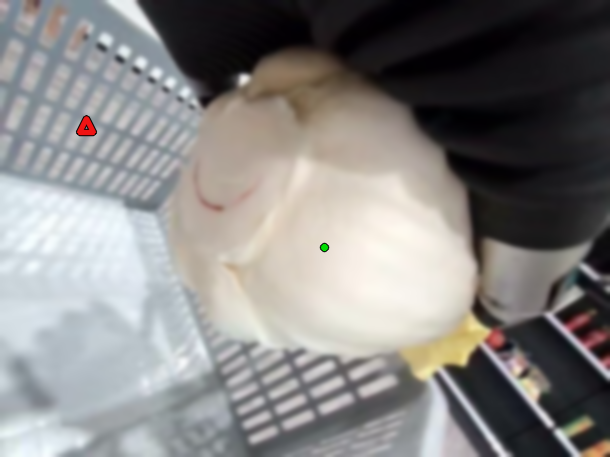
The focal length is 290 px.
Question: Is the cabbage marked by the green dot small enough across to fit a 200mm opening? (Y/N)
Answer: Y

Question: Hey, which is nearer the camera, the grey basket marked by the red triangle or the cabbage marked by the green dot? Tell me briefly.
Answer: The cabbage, by the look of it.

